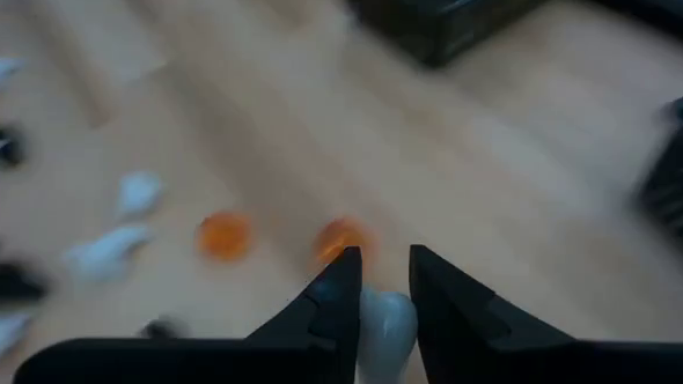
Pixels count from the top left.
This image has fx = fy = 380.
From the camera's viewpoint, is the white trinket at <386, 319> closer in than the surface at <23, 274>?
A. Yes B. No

A

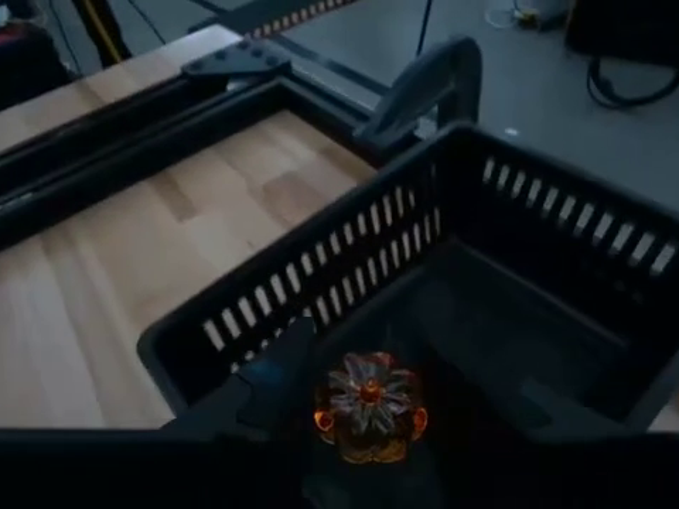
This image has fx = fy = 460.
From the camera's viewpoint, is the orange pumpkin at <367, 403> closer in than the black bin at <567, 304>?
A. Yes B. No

A

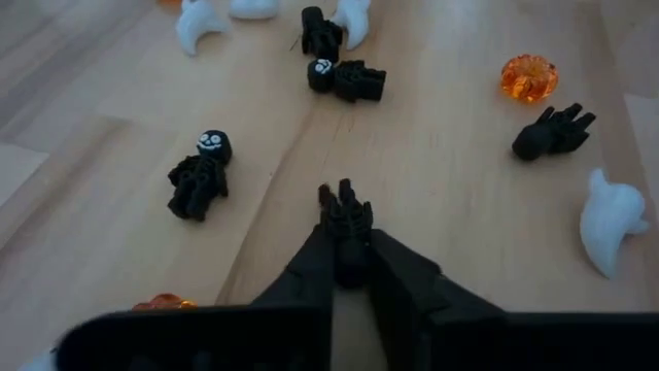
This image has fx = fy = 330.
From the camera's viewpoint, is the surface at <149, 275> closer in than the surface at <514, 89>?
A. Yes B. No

A

